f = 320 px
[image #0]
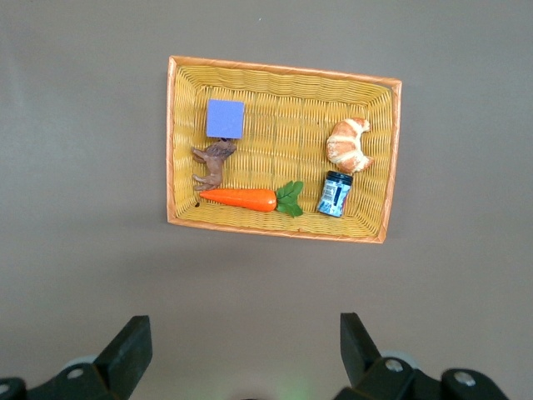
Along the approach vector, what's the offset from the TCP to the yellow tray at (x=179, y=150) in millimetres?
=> 415 mm
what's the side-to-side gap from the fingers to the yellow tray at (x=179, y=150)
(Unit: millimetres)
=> left by 141 mm
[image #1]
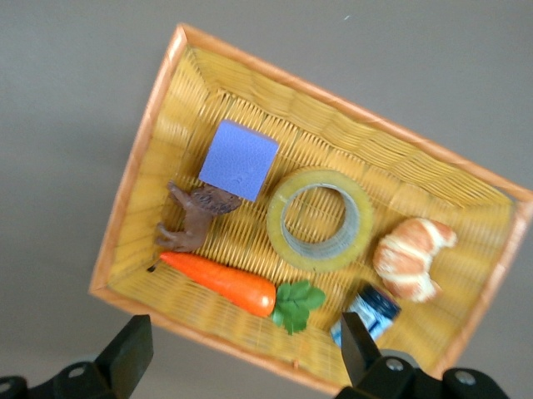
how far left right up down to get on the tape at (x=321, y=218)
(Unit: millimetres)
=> right by 75 mm, up by 13 mm
